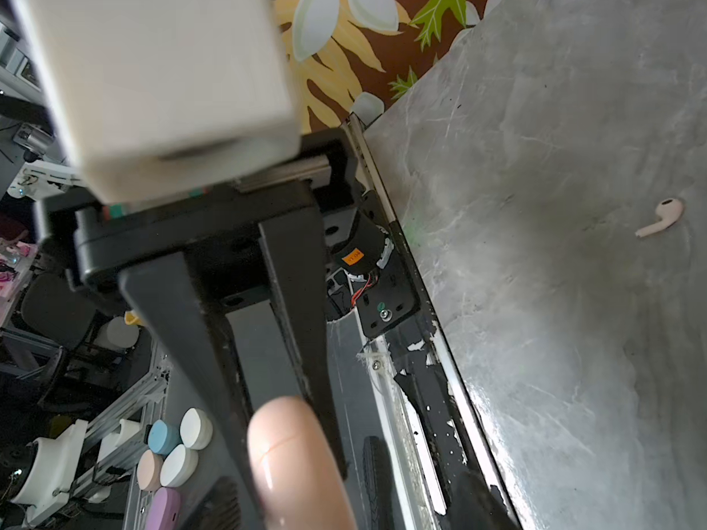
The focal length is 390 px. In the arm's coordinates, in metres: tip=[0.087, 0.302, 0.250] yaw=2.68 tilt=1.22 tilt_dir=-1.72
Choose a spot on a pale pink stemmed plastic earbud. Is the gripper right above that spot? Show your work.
Pale pink stemmed plastic earbud: pixel (670, 209)
Going straight down, the gripper lands at: (340, 497)
Offset right in the image ≈ 0.126 m
Offset up in the image ≈ 0.193 m
Image right, in the arm's axes = (cos(yaw), sin(yaw)) = (cos(2.68), sin(2.68)) = (-0.895, 0.445)
Image up, in the arm's axes = (-sin(yaw), cos(yaw)) = (-0.445, -0.895)
Move = offset right × image right + offset up × image up = 0.126 × (-0.895, 0.445) + 0.193 × (-0.445, -0.895) = (-0.199, -0.117) m
Goal = tip + move = (0.087, 0.302) + (-0.199, -0.117) = (-0.112, 0.185) m
Length of the move = √((-0.199)² + (-0.117)²) = 0.231 m
Lined up (within 0.02 m)? 0.231 ≥ 0.02, so no
